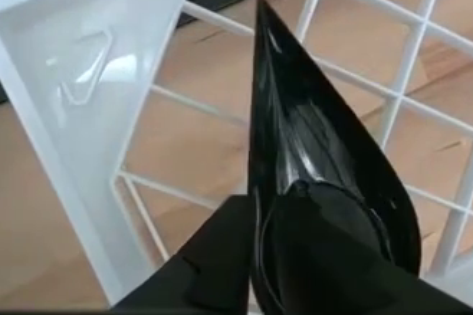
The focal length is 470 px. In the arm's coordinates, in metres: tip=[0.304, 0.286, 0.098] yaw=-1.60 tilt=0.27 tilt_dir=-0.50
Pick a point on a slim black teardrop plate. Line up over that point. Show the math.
Slim black teardrop plate: pixel (298, 141)
Going straight down, the gripper lands at: (203, 141)
Offset right in the image ≈ 0.008 m
Offset up in the image ≈ 0.017 m
Image right, in the arm's axes = (cos(yaw), sin(yaw)) = (cos(-1.60), sin(-1.60)) = (-0.029, -1.000)
Image up, in the arm's axes = (-sin(yaw), cos(yaw)) = (1.000, -0.029)
Move = offset right × image right + offset up × image up = 0.008 × (-0.029, -1.000) + 0.017 × (1.000, -0.029) = (0.017, -0.008) m
Target = tip + move = (0.304, 0.286) + (0.017, -0.008) = (0.321, 0.278) m
Distance to move = √(0.017² + (-0.008)²) = 0.019 m
Lined up before the move (within 0.02 m)? 0.019 < 0.02, so yes
